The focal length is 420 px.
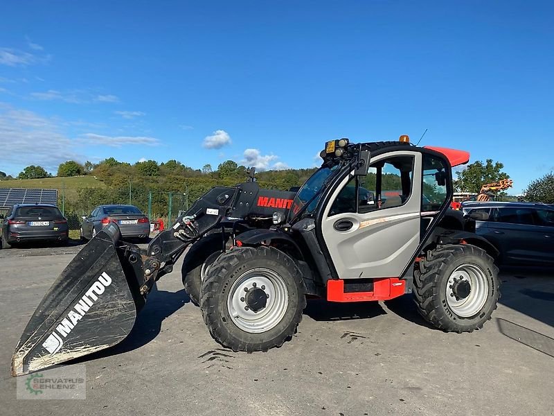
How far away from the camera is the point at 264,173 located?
29.9 feet

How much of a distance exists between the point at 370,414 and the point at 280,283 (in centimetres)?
179

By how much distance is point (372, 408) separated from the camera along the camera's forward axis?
11.4ft

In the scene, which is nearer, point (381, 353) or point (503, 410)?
point (503, 410)

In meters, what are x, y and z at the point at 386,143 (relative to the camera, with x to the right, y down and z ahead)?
(1.43, -0.84, 5.48)

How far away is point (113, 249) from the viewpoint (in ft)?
14.4

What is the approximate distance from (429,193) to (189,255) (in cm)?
345

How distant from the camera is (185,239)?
5.19 m

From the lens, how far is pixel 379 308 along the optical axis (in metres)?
6.52

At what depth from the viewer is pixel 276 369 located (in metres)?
4.19

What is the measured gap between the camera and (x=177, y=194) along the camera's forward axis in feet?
77.5

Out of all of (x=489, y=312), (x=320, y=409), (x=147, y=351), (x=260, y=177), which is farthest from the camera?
(x=260, y=177)

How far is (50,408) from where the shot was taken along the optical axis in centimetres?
341

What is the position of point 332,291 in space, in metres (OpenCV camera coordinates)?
(0.67, 1.00, 5.02)

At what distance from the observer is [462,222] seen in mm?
6164

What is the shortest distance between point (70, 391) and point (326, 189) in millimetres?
3336

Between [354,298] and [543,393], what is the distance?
81.2 inches

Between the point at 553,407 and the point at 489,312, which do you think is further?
the point at 489,312

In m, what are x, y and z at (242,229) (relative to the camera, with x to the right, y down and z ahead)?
(-0.50, 0.31, 5.98)

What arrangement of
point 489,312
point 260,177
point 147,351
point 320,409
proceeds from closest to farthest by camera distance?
point 320,409, point 147,351, point 489,312, point 260,177

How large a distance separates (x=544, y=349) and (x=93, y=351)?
495cm

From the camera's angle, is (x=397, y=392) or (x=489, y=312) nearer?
(x=397, y=392)

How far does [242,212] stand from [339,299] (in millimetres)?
1628
